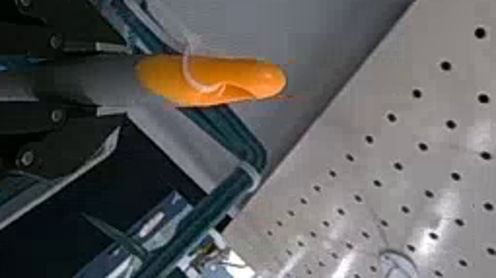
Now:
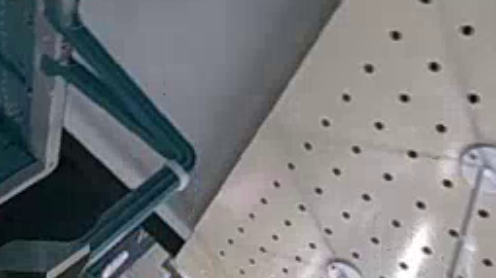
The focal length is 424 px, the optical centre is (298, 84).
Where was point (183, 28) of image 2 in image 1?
[238, 9]
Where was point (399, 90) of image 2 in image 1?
[478, 90]
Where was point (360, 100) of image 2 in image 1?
[433, 97]
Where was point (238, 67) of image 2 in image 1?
[295, 52]
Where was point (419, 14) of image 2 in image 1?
out of view
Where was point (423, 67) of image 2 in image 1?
out of view
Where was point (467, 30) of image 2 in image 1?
out of view
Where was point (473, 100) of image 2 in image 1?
out of view
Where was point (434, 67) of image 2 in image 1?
out of view
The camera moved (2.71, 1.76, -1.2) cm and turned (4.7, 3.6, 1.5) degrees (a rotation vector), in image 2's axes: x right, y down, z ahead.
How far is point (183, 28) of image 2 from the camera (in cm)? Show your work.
Same point in image 1: (238, 9)
Lens distortion: small
With the camera's turn undone = (238, 9) rotated by (-4.7, -3.6, -1.5) degrees = (210, 46)
Shift in x = 210 − 183 = 27 px
Pixels from centre = 210 − 298 = -88 px
Depth = (focal length × move right − pixels from centre × move ahead) ÷ shift = (424 × 2.71 − (-88) × (-1.2)) ÷ 27 = (1149.04 − 105.6) ÷ 27 = 1043.44 ÷ 27 = 38.6 cm
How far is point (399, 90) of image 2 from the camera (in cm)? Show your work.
Same point in image 1: (478, 90)
Lens distortion: small
With the camera's turn undone = (478, 90) rotated by (-4.7, -3.6, -1.5) degrees = (449, 120)
Shift in x = 449 − 399 = 50 px
Pixels from centre = 449 − 298 = 151 px
Depth = (focal length × move right − pixels from centre × move ahead) ÷ shift = (424 × 2.71 − 151 × (-1.2)) ÷ 50 = (1149.04 − (-181.2)) ÷ 50 = 1330.24 ÷ 50 = 26.6 cm
